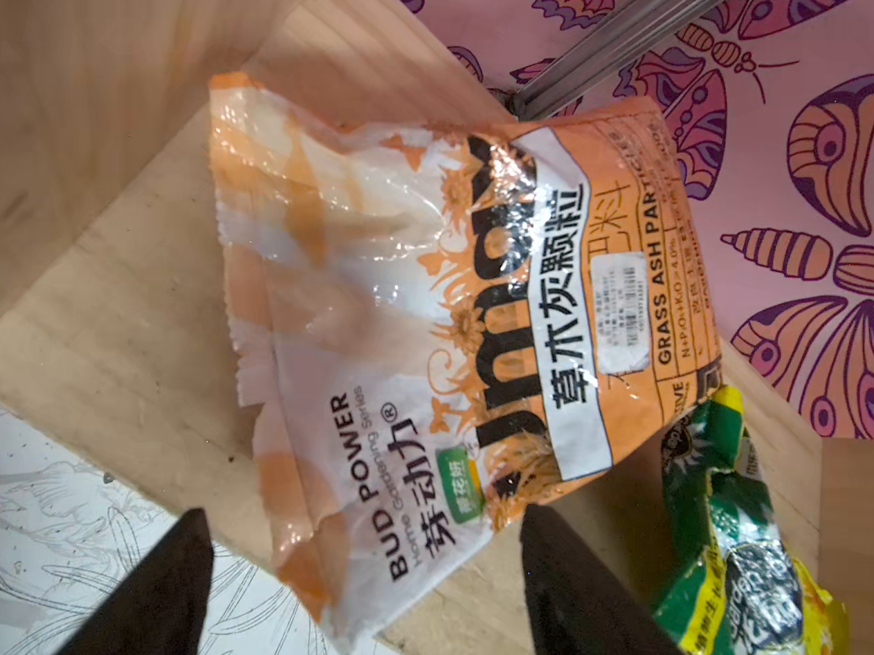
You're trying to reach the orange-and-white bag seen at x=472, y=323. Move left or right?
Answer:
Right
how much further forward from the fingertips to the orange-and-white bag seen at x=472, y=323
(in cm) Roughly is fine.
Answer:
6 centimeters
